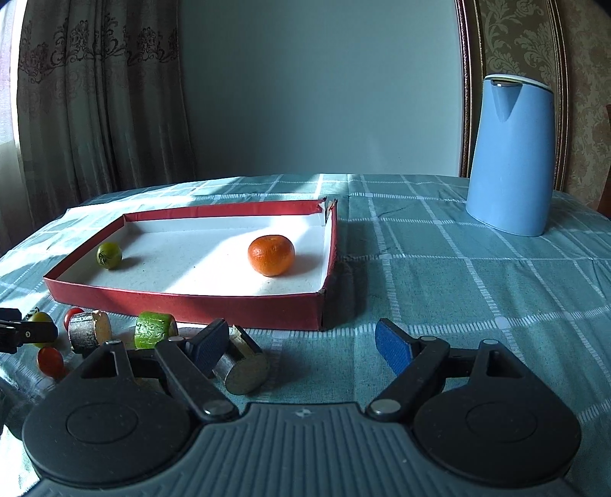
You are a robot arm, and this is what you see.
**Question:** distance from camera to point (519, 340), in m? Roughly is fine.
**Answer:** 0.17

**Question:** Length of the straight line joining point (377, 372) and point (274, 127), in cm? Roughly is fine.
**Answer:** 118

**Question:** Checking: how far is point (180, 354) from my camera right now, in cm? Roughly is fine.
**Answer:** 8

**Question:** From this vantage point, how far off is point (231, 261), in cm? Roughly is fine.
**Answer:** 31

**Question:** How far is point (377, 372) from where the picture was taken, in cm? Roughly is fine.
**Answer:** 17

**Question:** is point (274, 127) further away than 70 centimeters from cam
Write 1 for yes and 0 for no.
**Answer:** 1

